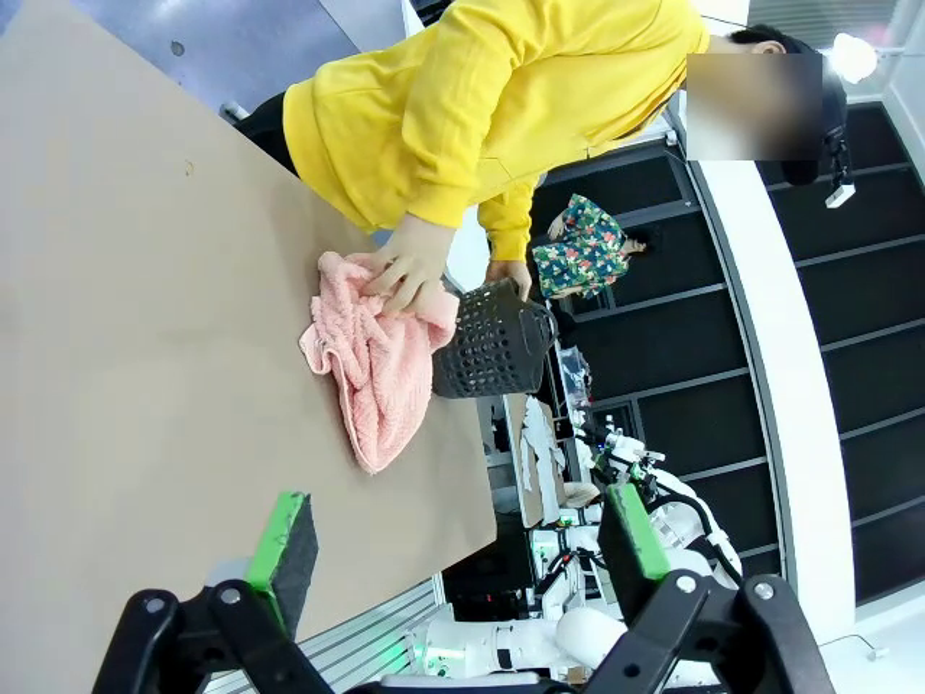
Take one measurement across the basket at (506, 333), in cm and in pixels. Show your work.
True span ≈ 21.2 cm
Opposite edges: (493, 284), (493, 395)
Apparent span = 395 − 284 = 111 px
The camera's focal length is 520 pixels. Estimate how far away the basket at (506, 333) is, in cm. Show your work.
Distance from the camera = focal length × true span ÷ apparent span = 520 × 21.2 ÷ 111 = 99.3 cm
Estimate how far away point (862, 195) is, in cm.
330.0
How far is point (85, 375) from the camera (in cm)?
32.4
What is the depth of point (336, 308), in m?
0.680
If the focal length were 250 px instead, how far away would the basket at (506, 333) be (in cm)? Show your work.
Distance from the camera = focal length × true span ÷ apparent span = 250 × 21.2 ÷ 111 = 47.7 cm
